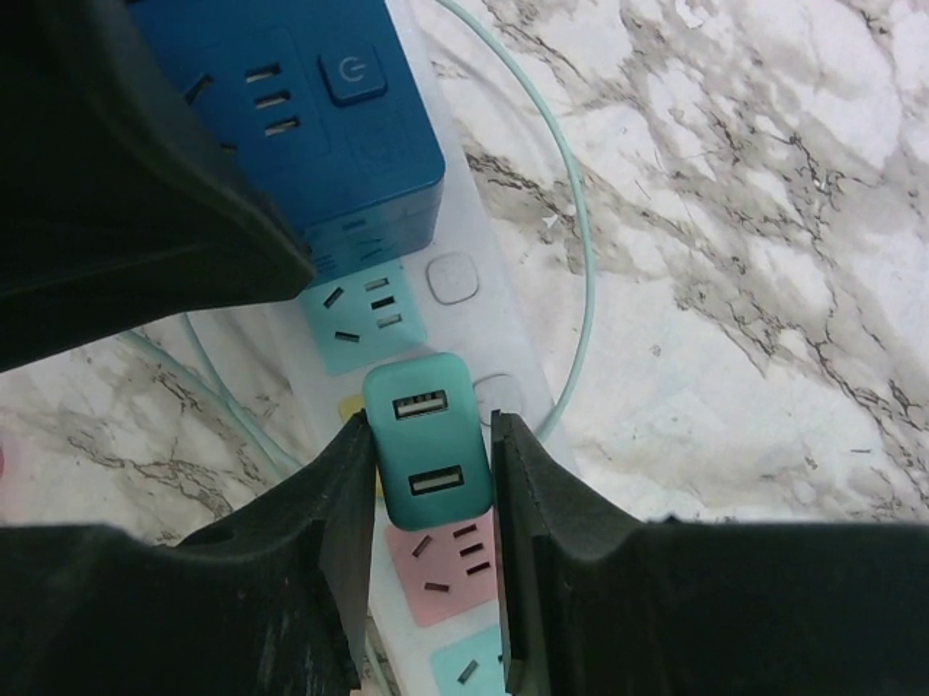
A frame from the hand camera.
Question: Assuming they are the same real size, which would fill more of this camera's frame, the teal plug or the socket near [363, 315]?
Answer: the teal plug

Question: With a dark bar growing down from the image's top, would the pink outlet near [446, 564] stay uncovered longer than the teal plug?
Answer: yes

Question: Someone says the pink outlet is nearer to the camera than the teal plug. Are they right?
Answer: no

